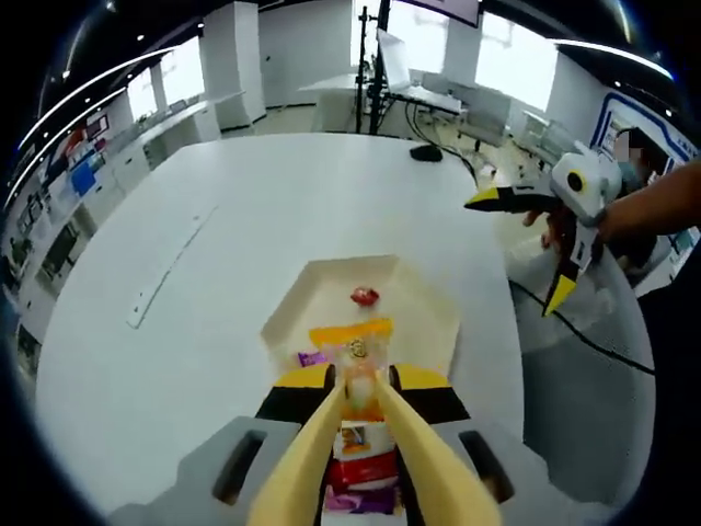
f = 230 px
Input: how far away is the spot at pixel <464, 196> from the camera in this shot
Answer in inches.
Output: about 18.2 inches
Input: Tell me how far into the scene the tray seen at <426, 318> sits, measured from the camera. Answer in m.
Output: about 0.272 meters
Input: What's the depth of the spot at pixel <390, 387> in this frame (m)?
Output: about 0.082 meters
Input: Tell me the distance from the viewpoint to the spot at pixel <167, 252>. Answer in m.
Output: about 0.338 meters
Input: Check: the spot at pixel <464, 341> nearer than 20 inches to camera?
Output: yes
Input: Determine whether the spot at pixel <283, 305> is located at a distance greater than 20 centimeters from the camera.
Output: yes
